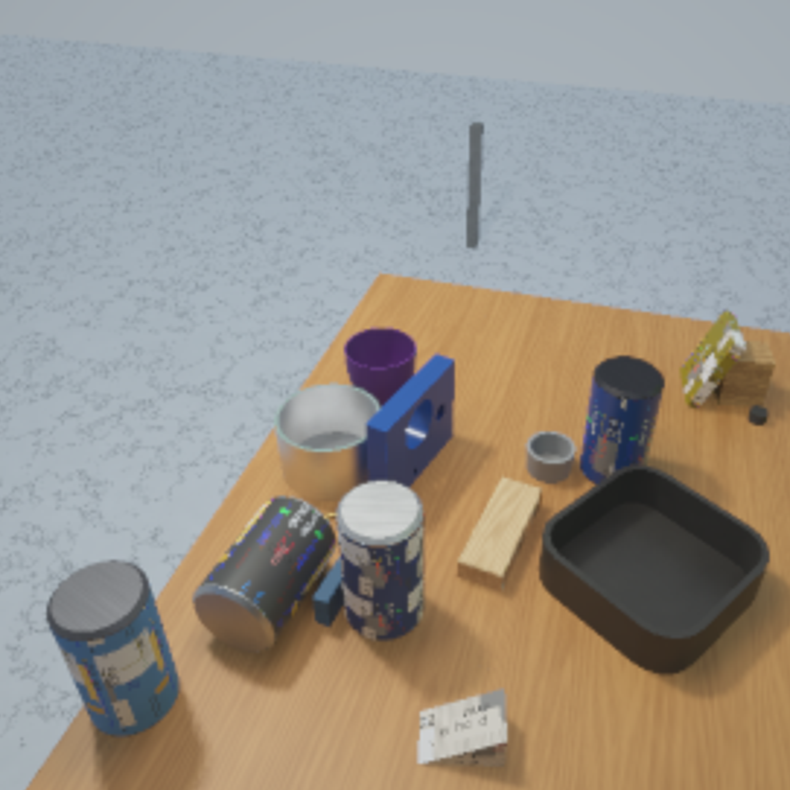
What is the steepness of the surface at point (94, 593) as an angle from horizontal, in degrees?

About 0°

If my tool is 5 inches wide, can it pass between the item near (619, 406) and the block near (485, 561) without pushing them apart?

No

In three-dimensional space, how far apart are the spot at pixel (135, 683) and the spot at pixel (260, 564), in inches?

About 5 inches

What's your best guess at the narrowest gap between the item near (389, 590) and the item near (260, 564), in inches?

About 1 inch

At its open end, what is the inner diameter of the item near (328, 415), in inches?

About 4 inches

